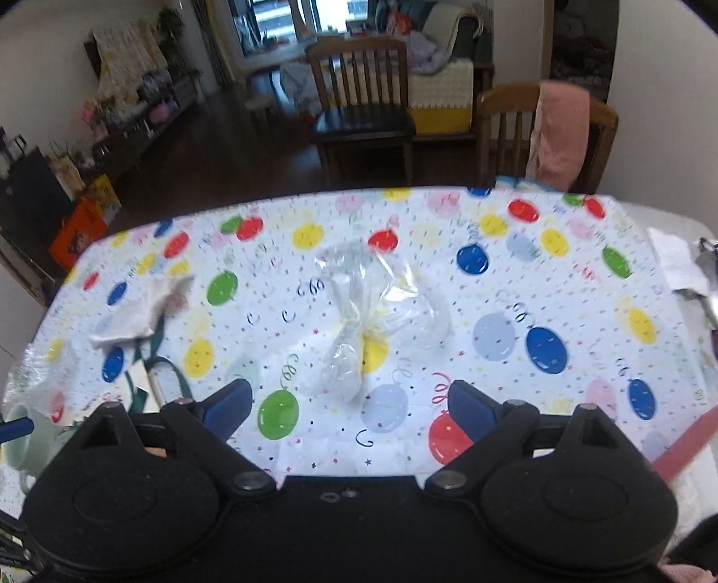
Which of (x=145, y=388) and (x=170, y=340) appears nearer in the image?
(x=145, y=388)

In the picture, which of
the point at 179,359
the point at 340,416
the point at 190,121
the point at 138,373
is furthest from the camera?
the point at 190,121

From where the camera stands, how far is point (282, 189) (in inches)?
68.83

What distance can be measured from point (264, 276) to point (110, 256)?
342 mm

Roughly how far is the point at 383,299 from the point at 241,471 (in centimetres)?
28.3

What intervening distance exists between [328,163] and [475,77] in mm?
925

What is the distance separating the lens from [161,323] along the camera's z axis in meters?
0.364

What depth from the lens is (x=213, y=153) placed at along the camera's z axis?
2237 mm

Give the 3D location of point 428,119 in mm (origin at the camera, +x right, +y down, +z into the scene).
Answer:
(381, -937, 1478)

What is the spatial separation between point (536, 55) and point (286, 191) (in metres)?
1.609

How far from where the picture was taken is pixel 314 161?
6.173 ft

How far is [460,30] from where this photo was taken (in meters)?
1.182

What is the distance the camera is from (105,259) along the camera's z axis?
1.545ft

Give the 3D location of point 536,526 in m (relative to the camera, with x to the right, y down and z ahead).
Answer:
(0.032, 0.039, 0.042)

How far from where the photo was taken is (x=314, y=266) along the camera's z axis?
14.80 inches

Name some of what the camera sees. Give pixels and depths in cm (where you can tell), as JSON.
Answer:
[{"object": "balloon-print tablecloth", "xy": [561, 314], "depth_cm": 29.4}, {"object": "crumpled clear plastic bag", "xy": [373, 310]}]

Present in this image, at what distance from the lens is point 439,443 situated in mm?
248

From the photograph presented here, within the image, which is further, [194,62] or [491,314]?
[194,62]
